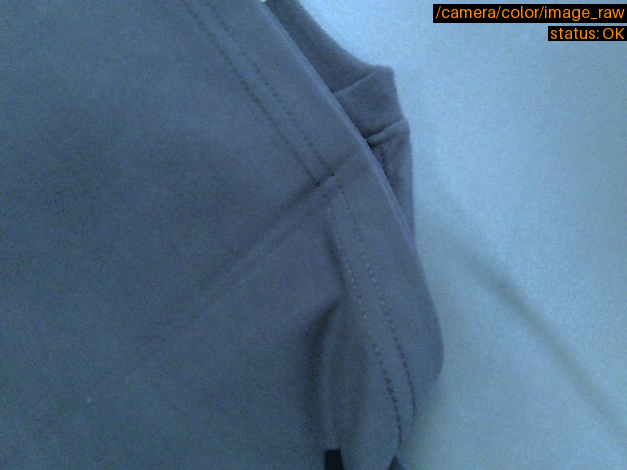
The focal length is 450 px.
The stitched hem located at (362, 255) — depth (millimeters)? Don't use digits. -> One hundred forty-five millimetres
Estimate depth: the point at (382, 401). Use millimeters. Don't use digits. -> One hundred forty millimetres
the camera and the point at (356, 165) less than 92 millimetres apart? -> No
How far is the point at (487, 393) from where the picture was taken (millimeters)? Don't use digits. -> One hundred fifty-three millimetres
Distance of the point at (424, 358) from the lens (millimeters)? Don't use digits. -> One hundred forty-five millimetres
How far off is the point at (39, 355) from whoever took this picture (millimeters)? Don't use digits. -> One hundred forty-eight millimetres
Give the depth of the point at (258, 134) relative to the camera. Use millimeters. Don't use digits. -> One hundred forty-nine millimetres
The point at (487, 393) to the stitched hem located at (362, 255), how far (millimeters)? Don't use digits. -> Sixty-four millimetres
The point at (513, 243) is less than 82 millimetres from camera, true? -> No
